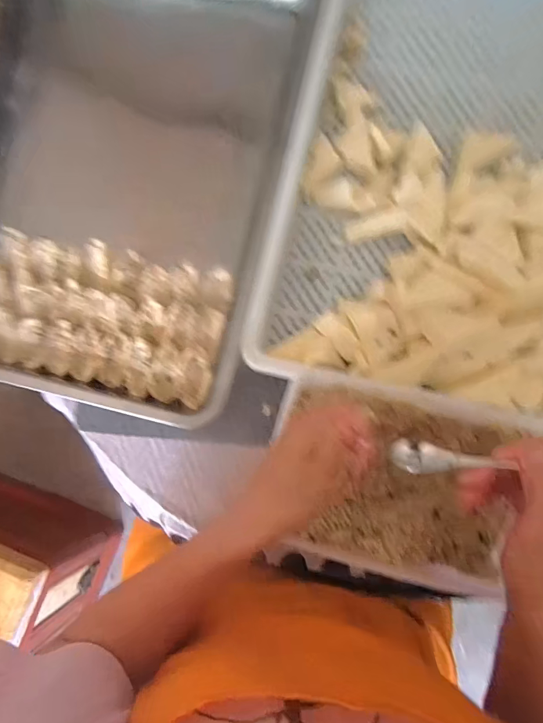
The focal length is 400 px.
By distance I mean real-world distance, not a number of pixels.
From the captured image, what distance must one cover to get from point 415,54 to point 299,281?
0.262 metres

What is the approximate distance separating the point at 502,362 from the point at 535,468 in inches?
6.23

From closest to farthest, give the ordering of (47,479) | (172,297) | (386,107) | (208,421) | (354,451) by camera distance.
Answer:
(354,451)
(208,421)
(172,297)
(386,107)
(47,479)

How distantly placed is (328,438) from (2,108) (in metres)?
0.532

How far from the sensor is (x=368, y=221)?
0.464 meters

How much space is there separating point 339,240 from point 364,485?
9.92 inches

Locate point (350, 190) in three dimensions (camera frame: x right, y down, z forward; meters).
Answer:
(0.068, -0.151, 0.453)

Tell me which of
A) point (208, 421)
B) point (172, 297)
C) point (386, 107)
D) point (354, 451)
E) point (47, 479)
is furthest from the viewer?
point (47, 479)

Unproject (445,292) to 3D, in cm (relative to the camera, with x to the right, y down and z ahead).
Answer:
(14.9, -4.9, 41.3)

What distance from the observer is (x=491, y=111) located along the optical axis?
1.708 feet

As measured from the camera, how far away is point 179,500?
15.89 inches

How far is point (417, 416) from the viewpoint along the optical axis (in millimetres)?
382

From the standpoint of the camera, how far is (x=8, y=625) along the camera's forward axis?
457mm

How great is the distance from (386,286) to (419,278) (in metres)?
0.029

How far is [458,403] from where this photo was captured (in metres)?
0.387

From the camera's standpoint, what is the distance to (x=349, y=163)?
483 millimetres

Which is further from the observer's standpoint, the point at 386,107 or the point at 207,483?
the point at 386,107

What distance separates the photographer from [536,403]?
1.394 feet

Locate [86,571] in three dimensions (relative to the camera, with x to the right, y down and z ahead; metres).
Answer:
(-0.430, 0.495, 0.802)

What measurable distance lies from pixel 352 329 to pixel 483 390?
135 millimetres

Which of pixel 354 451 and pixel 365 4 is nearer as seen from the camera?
pixel 354 451

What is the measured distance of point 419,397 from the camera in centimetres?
38.7

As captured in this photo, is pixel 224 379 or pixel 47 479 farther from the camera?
pixel 47 479
